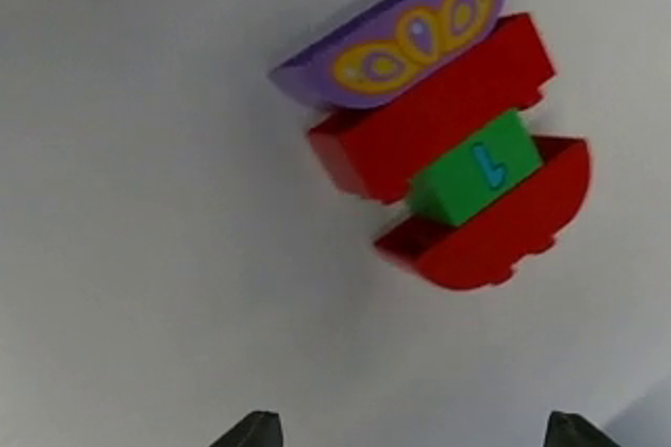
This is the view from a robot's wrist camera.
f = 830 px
Does a move to the right take the gripper toward the curved red lego at (x=464, y=259)? (Y/N)
Y
Please indicate whether the green brick at (x=468, y=177) is to the left or right of the robot's gripper in the image.
right
Tell me the move, in the camera's own directions (left/right, up/down, forward/back), that brings the purple brick at (x=399, y=40) to where the green brick at (x=468, y=177) is. [millimetres] Positive means right and down and forward.
18, 32, 17
To get the purple brick at (x=399, y=40) to the curved red lego at (x=464, y=259), which way does it have to go in the frame: down or up?
down
